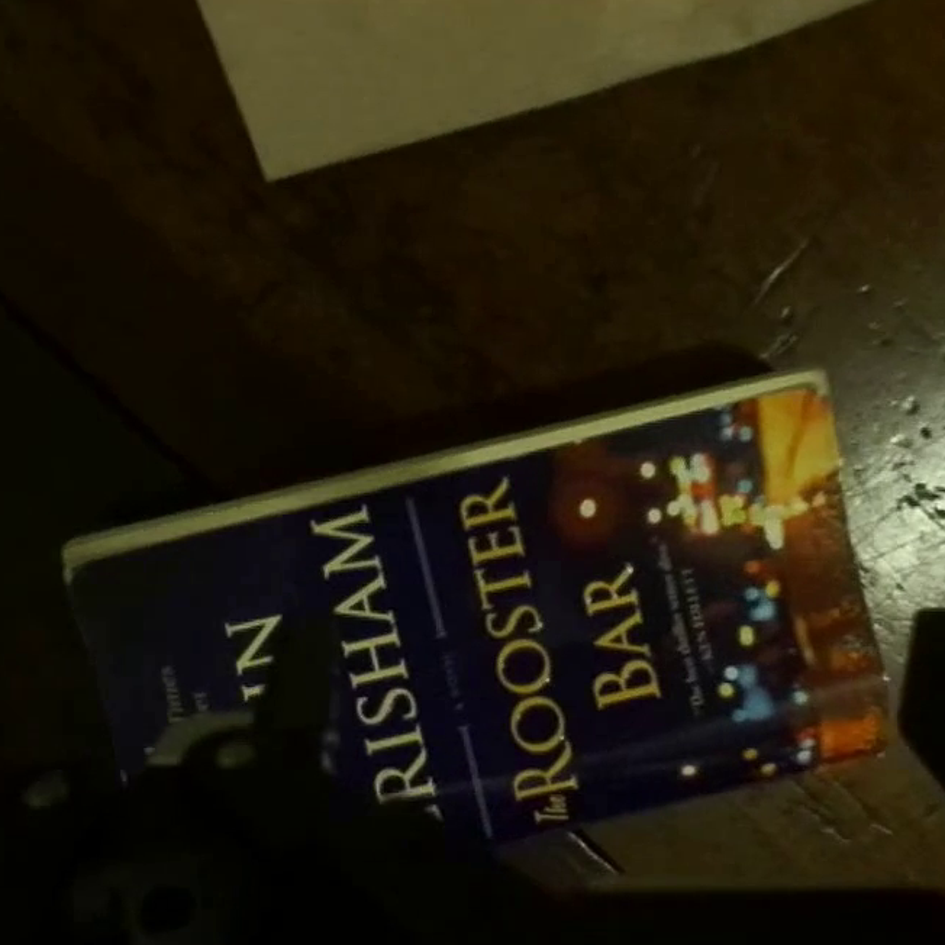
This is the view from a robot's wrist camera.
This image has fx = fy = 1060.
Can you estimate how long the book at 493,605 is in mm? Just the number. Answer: 188
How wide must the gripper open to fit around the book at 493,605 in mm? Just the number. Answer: 99
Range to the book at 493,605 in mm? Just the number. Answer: 261
